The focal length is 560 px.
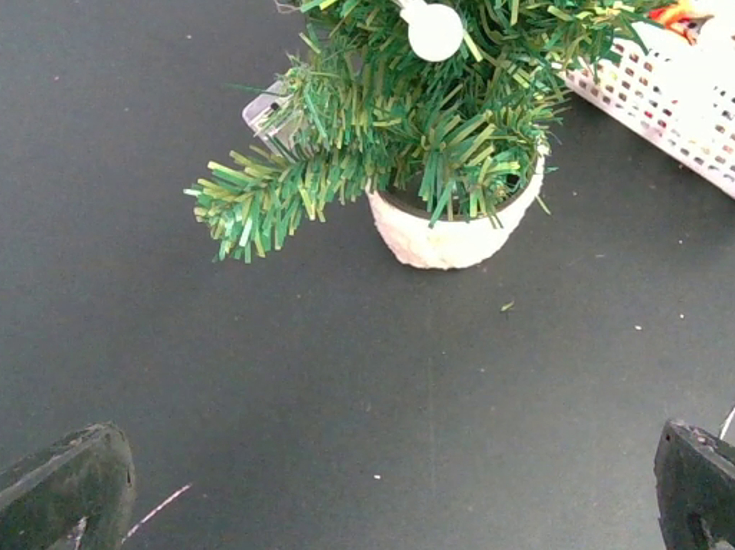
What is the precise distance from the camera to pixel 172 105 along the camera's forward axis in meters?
0.425

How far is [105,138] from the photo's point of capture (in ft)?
1.359

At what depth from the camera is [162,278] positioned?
35.7 centimetres

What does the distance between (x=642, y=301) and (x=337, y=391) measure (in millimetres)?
188

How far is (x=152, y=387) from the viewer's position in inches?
12.77

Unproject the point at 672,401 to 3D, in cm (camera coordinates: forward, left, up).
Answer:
(30.2, -16.8, -7.0)

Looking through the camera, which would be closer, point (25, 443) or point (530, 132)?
point (530, 132)

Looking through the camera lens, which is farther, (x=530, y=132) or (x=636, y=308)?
(x=636, y=308)

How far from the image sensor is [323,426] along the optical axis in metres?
0.308

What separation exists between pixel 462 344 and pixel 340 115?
16.9 cm

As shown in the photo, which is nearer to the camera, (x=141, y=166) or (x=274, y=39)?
(x=141, y=166)

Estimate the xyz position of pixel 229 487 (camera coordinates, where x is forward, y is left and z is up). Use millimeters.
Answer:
(297, 71, -110)

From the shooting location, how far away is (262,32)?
45.7 centimetres

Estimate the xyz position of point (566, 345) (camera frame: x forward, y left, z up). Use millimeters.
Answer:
(320, -115, -41)

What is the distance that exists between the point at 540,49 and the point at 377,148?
7.9cm

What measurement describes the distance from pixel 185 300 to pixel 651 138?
1.056 ft

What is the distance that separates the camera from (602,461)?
0.290m

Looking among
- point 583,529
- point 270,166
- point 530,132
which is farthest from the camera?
point 583,529

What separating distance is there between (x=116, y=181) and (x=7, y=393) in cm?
15.1

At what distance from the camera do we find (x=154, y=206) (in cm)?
38.3

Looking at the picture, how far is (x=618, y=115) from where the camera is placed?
0.381 meters

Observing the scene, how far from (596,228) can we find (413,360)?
14.8 cm

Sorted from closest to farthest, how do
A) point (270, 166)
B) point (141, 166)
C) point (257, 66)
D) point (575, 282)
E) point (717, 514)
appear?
1. point (717, 514)
2. point (270, 166)
3. point (575, 282)
4. point (141, 166)
5. point (257, 66)
